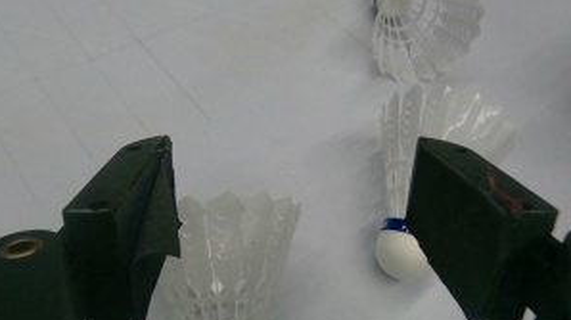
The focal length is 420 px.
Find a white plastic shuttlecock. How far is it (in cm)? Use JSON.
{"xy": [219, 282], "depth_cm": 13.8}
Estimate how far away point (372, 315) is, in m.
0.180
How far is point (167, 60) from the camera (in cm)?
23.9
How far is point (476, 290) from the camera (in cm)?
8.5
